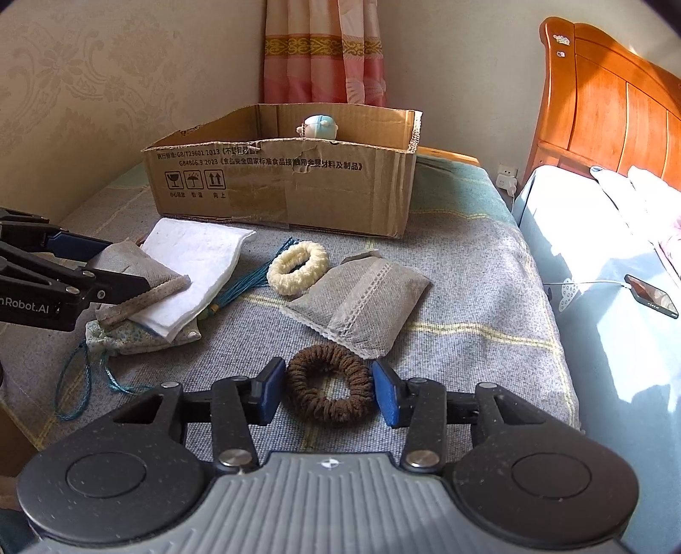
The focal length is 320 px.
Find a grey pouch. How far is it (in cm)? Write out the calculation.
Pixel: (360, 304)
Endpoints: (322, 277), (404, 322)
Size in the image = √((404 − 322)² + (322 − 277)²) = 94 px
Real size ≈ 5.6 cm
Depth = focal length × real size ÷ size in the image = 320 × 5.6 ÷ 94 = 19.1 cm
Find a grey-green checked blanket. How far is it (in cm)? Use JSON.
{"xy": [483, 322], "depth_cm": 18.4}
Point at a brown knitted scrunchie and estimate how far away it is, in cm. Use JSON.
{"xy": [310, 402], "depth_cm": 13.6}
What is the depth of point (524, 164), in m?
1.053
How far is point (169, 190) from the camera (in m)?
0.268
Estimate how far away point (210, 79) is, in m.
0.563
